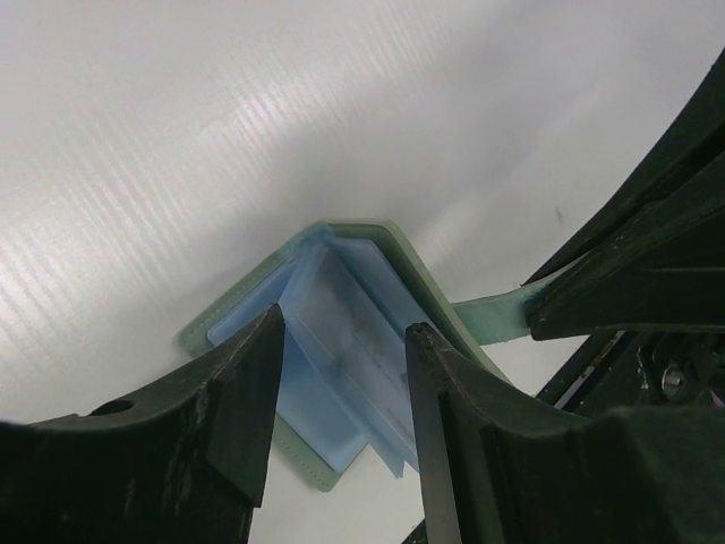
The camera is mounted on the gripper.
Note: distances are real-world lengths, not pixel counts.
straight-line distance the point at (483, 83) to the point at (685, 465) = 26.9 cm.
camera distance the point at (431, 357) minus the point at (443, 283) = -14.2 cm.
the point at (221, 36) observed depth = 19.4 cm.
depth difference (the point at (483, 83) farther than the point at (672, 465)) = 23.1 cm.
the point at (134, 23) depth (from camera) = 17.9 cm.
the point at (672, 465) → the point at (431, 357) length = 7.8 cm.
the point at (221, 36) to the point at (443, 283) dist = 16.3 cm.
